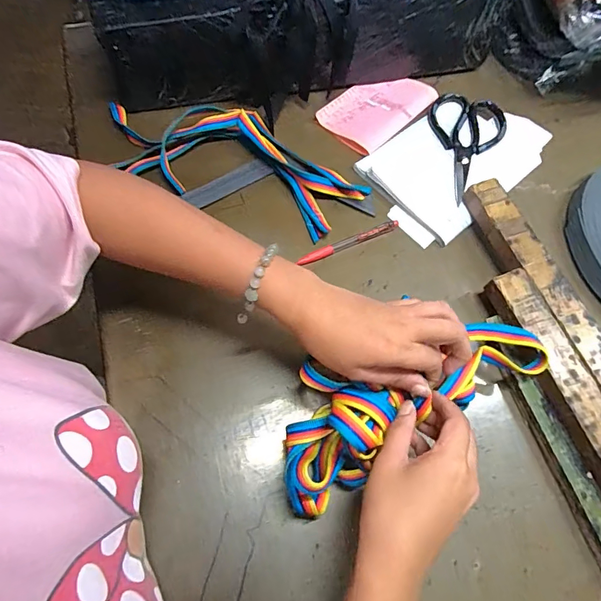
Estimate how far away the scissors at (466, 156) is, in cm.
54.7
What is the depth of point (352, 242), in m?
0.478
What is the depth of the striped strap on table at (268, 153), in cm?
51.5
